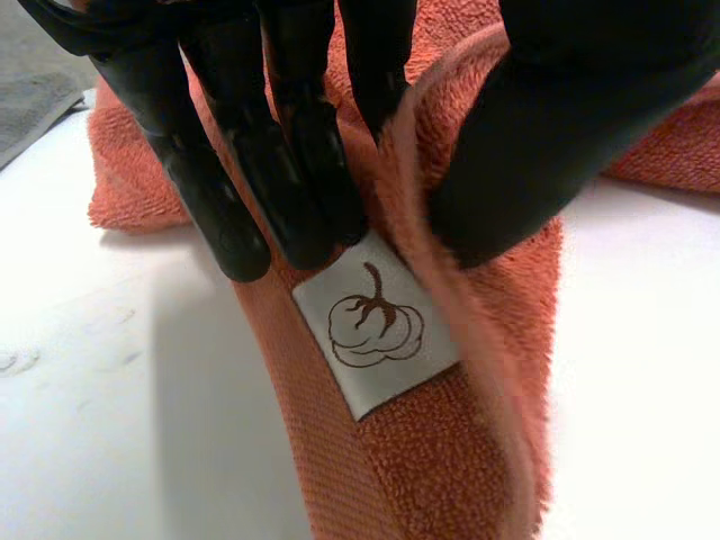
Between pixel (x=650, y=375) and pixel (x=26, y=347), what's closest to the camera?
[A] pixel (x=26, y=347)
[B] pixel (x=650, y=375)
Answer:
B
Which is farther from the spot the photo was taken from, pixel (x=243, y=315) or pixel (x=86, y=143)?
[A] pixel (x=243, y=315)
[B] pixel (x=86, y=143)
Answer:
B
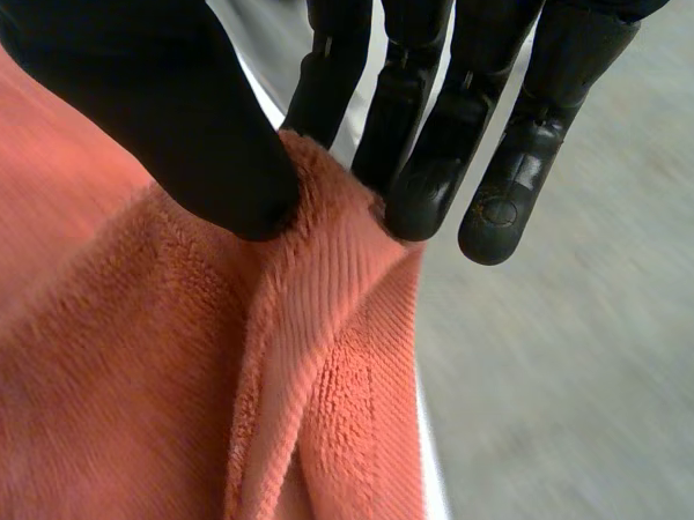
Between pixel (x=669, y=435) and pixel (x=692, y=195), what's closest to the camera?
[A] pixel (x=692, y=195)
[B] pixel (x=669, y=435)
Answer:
B
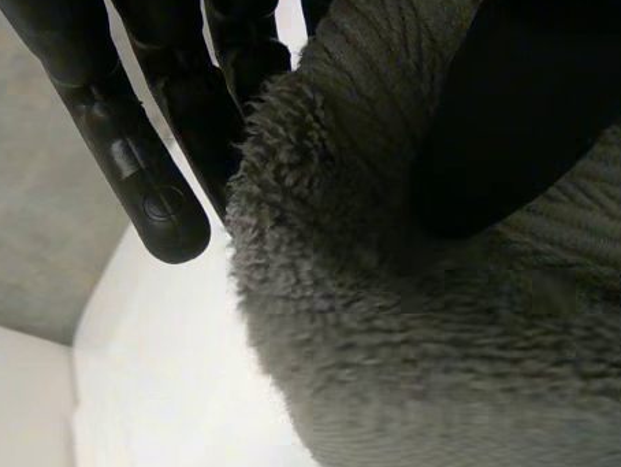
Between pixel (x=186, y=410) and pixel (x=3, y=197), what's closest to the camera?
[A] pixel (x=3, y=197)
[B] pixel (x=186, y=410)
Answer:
B
